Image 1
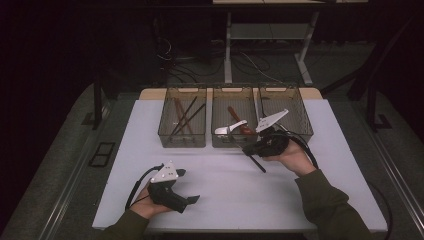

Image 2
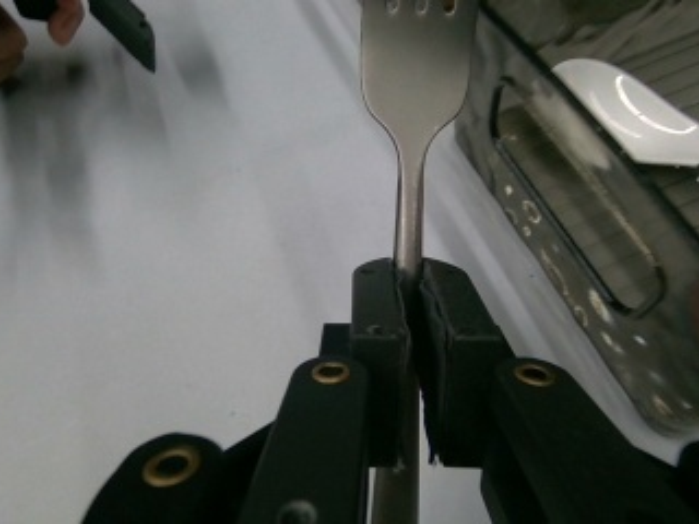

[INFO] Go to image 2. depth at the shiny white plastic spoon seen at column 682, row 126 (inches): 7.2
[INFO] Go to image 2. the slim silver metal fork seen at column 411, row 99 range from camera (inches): 3.8
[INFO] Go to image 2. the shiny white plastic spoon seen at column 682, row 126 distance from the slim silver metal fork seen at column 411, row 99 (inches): 5.9
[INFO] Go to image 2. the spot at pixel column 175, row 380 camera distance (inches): 7.4
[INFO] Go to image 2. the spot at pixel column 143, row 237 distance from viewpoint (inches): 8.8
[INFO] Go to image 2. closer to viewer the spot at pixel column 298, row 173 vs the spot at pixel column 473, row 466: spot at pixel column 473, row 466
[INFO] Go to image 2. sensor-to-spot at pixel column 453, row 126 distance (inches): 8.7
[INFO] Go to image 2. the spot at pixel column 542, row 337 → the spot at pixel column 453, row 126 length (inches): 4.2
